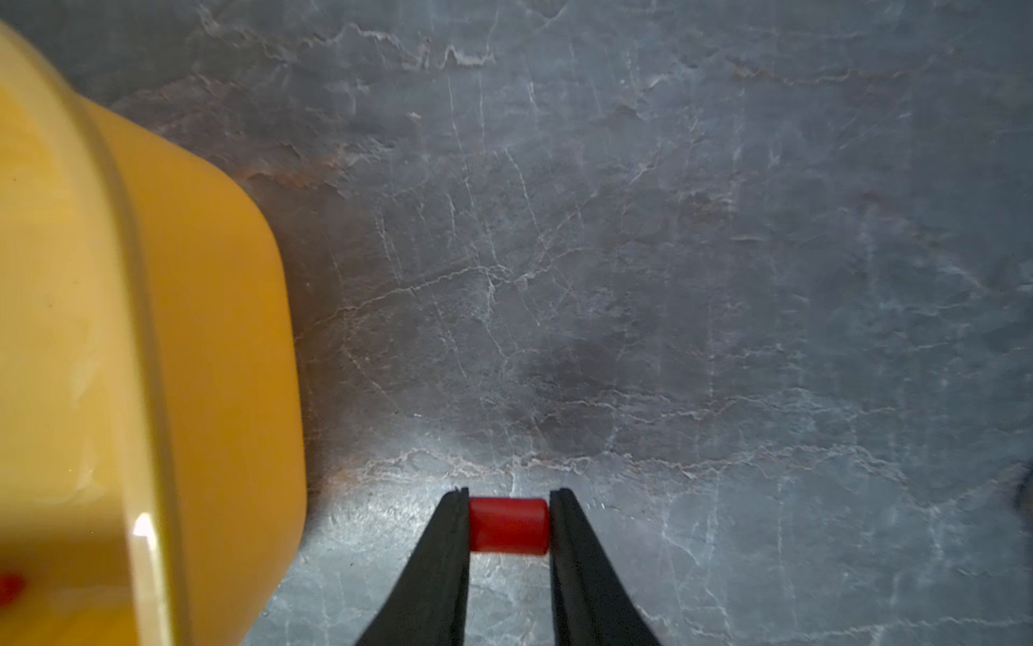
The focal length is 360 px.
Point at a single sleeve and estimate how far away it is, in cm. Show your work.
Pixel: (507, 525)
Opposite edges: (470, 525), (549, 527)
Size in pixels = sqrt((549 - 470)**2 + (527 - 525)**2) = 79 px
Actual size ~ 1.8 cm
Depth = focal length * actual size / size in pixels = 360 * 1.8 / 79 = 8.2 cm
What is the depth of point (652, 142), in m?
0.12
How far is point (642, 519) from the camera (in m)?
0.13
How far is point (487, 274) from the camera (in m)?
0.12
